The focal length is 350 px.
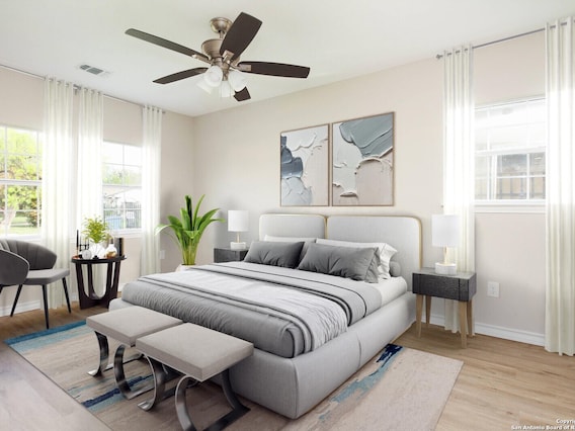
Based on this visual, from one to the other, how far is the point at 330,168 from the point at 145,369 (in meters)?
2.95

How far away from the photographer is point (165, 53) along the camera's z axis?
11.2 feet

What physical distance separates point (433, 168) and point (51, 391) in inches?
148

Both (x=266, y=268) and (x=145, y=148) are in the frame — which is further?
(x=145, y=148)

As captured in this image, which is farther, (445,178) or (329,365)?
(445,178)

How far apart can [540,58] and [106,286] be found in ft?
16.6

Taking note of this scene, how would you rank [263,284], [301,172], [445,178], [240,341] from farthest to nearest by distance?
[301,172]
[445,178]
[263,284]
[240,341]

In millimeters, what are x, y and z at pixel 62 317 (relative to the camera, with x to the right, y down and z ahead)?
(-2501, 1130, 3785)

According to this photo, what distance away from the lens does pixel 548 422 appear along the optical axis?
6.66 ft

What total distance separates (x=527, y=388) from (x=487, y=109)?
244cm

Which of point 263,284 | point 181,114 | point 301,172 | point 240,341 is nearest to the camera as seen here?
point 240,341

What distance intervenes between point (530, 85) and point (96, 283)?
5264 mm

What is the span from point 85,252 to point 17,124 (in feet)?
5.36

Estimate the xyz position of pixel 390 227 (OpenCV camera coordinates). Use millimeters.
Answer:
(1111, 127, 3821)

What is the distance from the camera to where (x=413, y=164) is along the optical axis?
377cm

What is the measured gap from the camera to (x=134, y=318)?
2.37 metres

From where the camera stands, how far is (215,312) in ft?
7.80

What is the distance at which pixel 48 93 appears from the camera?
13.3 feet

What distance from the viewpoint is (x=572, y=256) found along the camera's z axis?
2948 millimetres

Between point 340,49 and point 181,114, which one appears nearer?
point 340,49

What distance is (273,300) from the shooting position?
2.46m

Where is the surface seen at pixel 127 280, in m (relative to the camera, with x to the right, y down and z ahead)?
(-2.33, 0.95, 4.99)

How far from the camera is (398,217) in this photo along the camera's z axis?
3.81m
